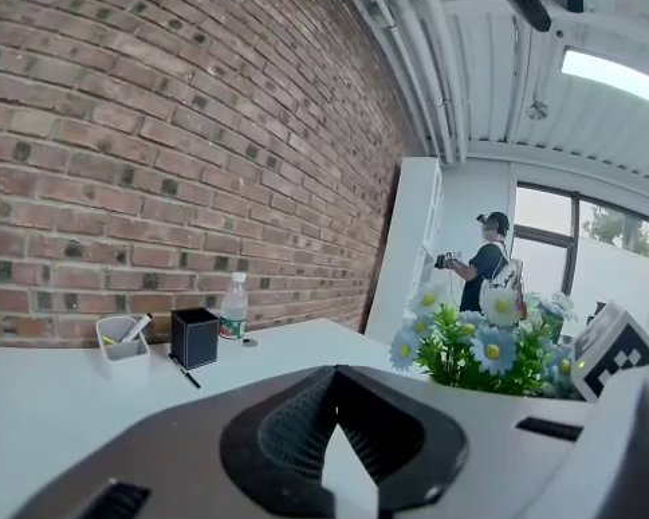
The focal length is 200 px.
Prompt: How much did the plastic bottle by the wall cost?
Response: Can't tell from the photo.

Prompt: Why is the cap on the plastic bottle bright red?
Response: It isn't; the cap is white.

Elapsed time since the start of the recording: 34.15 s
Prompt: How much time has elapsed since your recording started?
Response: 34.15 s

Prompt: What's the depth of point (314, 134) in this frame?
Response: It's 0.74 m away.

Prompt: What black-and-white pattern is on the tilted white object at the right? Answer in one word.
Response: Checkered

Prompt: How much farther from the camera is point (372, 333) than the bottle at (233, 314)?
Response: I'd say 0.92 m.

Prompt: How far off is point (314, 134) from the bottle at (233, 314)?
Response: Straight line: 0.72 m.

